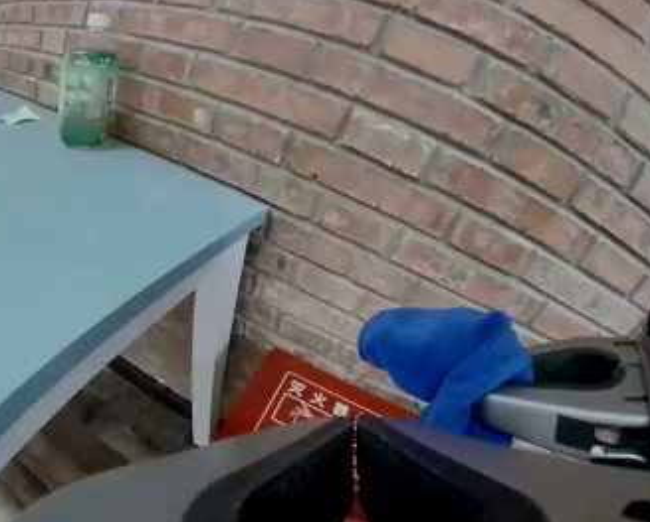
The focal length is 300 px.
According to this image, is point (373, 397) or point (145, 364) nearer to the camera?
point (373, 397)

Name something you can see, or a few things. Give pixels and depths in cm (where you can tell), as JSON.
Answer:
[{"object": "cloth", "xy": [442, 360], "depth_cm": 17.0}, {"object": "green bottle", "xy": [88, 98]}]

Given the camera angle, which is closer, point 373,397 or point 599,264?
point 599,264

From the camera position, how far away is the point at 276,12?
0.332 metres

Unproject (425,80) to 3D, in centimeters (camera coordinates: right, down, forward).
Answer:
(11.5, -21.8, 31.6)

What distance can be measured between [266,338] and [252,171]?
0.315 m

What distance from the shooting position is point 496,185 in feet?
1.105

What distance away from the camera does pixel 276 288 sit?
51.1cm

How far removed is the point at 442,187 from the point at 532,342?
11.52 inches

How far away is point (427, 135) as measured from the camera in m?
0.342

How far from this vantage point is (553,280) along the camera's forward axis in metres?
0.356

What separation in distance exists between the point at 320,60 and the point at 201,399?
0.693 meters

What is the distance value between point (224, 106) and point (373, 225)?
0.276m

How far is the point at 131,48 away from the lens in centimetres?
41.0

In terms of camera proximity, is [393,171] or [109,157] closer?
[393,171]

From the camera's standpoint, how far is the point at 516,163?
31.8 centimetres

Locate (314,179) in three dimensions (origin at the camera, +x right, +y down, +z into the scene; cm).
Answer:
(-1.6, -11.3, 41.2)

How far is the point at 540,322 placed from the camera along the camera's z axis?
38.7 cm
